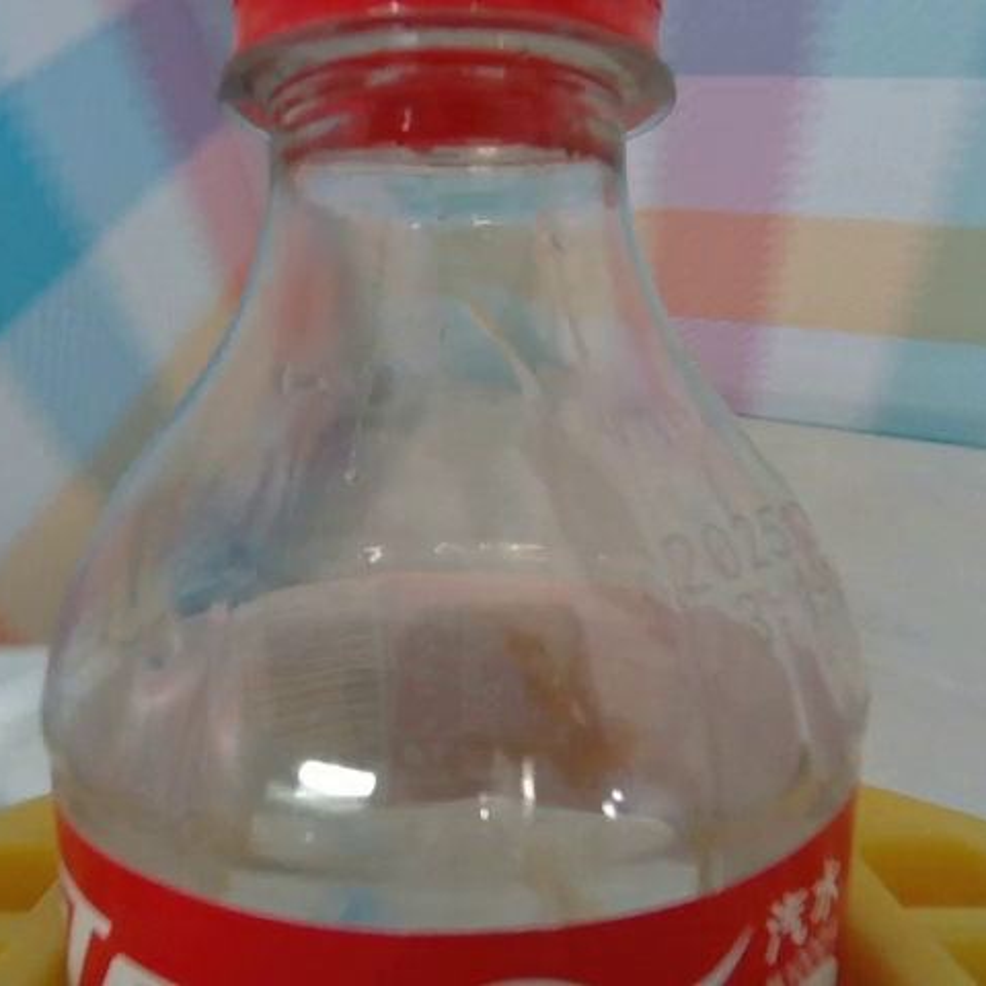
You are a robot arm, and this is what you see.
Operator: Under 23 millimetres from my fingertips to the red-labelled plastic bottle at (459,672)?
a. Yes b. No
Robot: b
